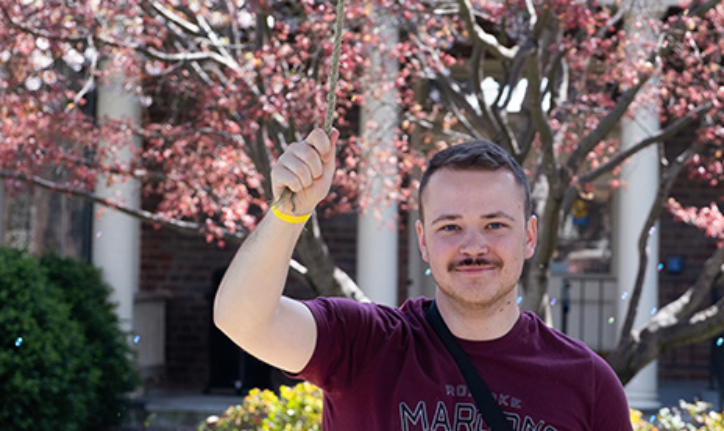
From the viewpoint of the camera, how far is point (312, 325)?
2452 millimetres

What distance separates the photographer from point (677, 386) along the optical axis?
1377 cm

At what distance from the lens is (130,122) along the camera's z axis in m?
8.22

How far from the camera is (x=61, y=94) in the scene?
8.38m

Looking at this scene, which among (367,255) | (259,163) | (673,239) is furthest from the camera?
(673,239)

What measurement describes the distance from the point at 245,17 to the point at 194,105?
1.85 metres

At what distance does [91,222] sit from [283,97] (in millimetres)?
7445

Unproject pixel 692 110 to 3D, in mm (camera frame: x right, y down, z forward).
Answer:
(1599, -511, 6821)

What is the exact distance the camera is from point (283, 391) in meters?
6.88

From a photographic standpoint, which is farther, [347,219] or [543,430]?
[347,219]

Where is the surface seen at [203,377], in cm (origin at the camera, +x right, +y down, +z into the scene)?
(-160, 163, 1442)

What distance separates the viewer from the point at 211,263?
47.6 feet

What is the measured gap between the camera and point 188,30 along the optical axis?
22.8 feet

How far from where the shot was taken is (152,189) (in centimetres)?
904

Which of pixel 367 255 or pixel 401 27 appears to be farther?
pixel 367 255

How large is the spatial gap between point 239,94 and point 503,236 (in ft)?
14.5

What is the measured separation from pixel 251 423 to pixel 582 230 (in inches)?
303

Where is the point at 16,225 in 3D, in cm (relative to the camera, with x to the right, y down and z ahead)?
(-333, 10, 1390)

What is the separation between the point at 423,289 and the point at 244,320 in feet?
39.1

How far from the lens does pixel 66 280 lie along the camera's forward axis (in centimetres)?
1166

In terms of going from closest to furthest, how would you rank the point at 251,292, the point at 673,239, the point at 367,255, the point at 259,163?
the point at 251,292 → the point at 259,163 → the point at 367,255 → the point at 673,239

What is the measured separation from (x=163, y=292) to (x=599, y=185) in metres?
4.43
